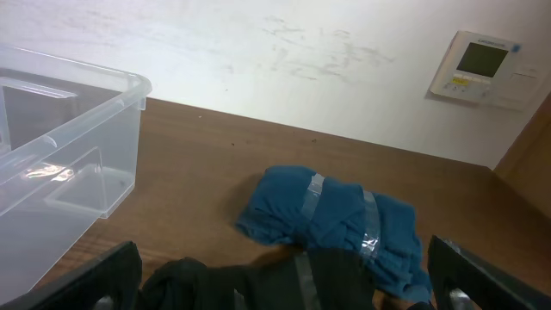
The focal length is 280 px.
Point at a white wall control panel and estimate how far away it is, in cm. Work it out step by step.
Pixel: (480, 70)
Opposite edges: (480, 102), (495, 38)
Apparent size = sqrt((495 - 480)^2 + (102 - 38)^2) = 66 px
True size ≈ 12.4 cm
Depth = focal length * true size / apparent size = 280 * 12.4 / 66 = 52.6 cm
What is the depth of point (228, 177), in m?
0.418
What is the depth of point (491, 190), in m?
0.564
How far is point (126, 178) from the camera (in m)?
0.333
